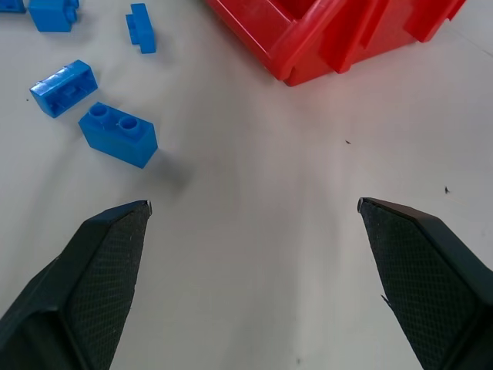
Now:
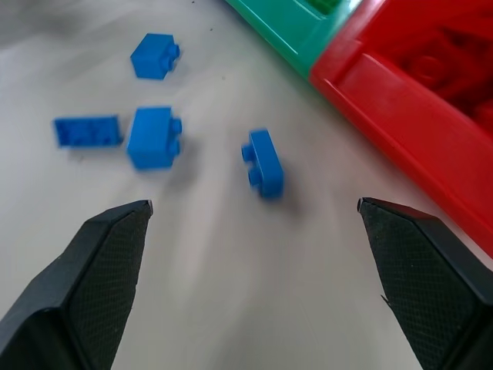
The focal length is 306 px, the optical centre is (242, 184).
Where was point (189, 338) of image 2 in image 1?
[78, 135]
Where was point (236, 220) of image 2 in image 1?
[118, 74]
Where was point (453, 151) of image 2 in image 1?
[253, 16]
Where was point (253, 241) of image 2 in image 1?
[129, 86]
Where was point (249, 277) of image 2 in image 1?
[125, 106]
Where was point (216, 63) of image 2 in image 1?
out of view
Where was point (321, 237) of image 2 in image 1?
[178, 84]
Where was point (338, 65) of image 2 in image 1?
out of view
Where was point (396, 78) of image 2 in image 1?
out of view
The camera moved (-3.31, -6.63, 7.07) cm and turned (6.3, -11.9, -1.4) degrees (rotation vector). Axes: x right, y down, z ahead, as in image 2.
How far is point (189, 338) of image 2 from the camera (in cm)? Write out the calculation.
In image 1: (78, 135)
Lens distortion: small
Corrected for the turn = (78, 135) rotated by (-6.3, 11.9, 1.4) degrees = (155, 169)
Disparity in y = 169 − 338 = -169 px
Pixels from centre = 169 − 184 = -15 px
Depth = (focal length × move down − pixels from centre × move ahead) ÷ disparity = (306 × (-6.63) − (-15) × 7.07) ÷ (-169) = (-2028.78 − (-106.05)) ÷ (-169) = -1922.73 ÷ (-169) = 11.4 cm
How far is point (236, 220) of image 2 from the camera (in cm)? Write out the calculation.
In image 1: (118, 74)
Lens distortion: small
Corrected for the turn = (118, 74) rotated by (-6.3, 11.9, 1.4) degrees = (192, 114)
Disparity in y = 114 − 220 = -106 px
Pixels from centre = 114 − 184 = -70 px
Depth = (focal length × move down − pixels from centre × move ahead) ÷ disparity = (306 × (-6.63) − (-70) × 7.07) ÷ (-106) = (-2028.78 − (-494.9)) ÷ (-106) = -1533.88 ÷ (-106) = 14.5 cm
